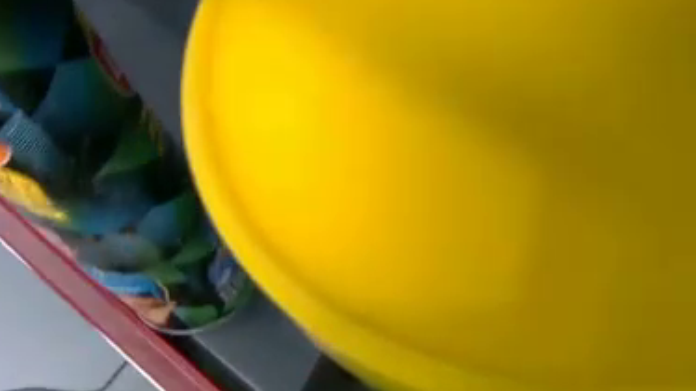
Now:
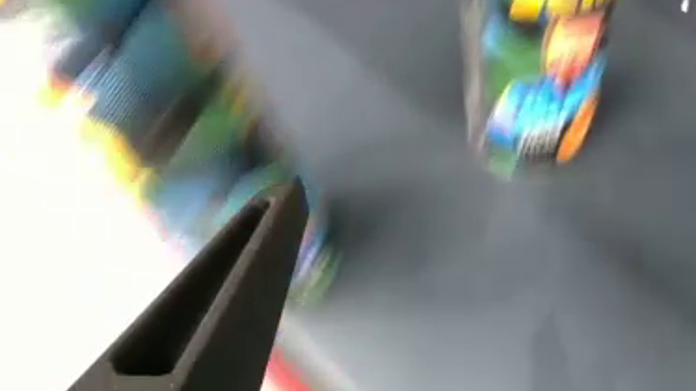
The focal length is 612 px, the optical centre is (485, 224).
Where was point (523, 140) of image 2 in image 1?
hidden
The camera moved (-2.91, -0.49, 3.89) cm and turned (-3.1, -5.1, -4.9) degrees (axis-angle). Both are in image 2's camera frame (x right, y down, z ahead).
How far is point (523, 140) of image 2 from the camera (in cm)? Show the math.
In image 1: hidden, so can't triangulate
Depth by eye ≈ 27.6 cm
